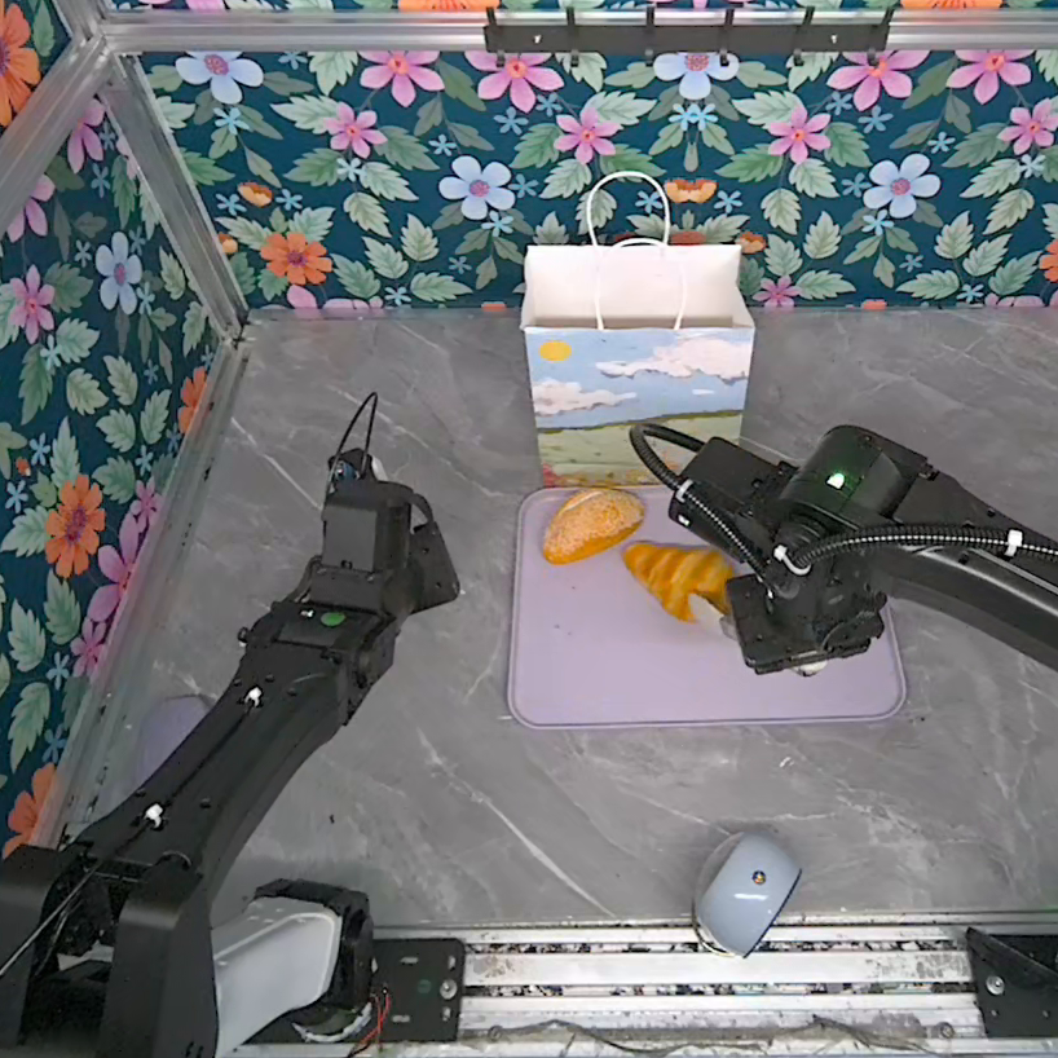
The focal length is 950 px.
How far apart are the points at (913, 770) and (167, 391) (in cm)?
93.4
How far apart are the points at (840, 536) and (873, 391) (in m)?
0.665
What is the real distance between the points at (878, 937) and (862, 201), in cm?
77.4
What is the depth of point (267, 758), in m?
0.537
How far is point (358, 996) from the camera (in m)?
0.685
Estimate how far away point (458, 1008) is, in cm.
75.1
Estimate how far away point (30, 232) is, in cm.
88.9
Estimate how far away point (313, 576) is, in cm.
67.6
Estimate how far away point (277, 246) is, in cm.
119.6
